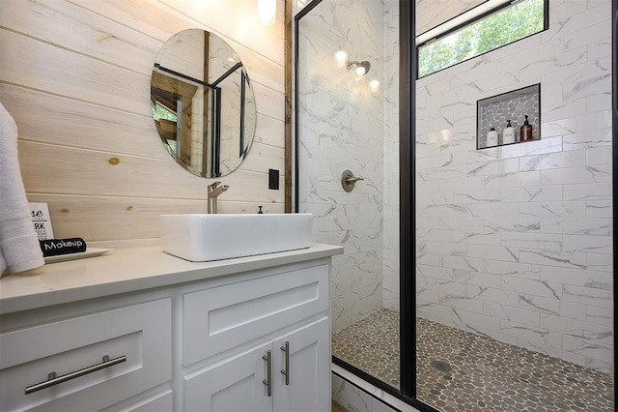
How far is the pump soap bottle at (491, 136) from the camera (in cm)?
194.3
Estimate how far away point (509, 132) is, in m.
1.878
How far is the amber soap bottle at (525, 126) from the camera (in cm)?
182.5
